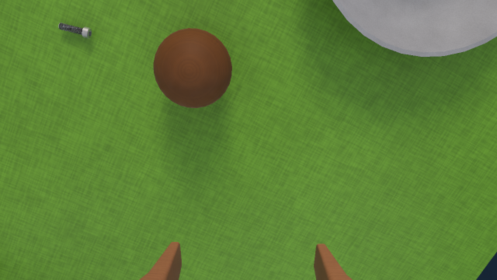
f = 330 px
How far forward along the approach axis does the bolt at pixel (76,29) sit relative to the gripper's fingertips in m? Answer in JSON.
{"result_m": 0.129}
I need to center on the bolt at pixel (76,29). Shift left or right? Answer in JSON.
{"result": "left"}
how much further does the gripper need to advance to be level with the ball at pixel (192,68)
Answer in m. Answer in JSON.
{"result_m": 0.083}
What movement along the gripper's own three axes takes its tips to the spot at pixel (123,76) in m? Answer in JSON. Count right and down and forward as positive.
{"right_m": -0.097, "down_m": -0.053, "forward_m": 0.131}
